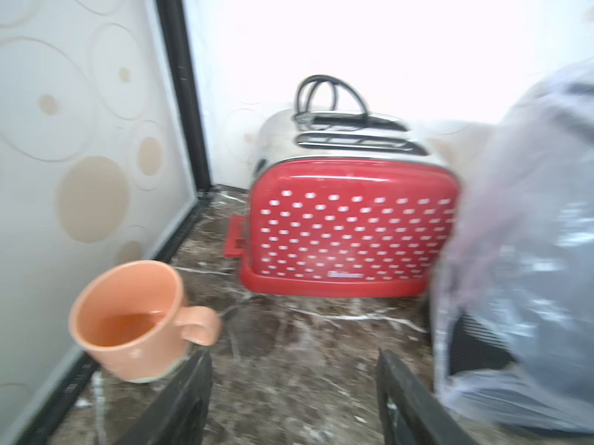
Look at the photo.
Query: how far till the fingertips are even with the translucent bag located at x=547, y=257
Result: About 2.4 inches
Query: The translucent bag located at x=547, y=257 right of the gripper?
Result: Yes
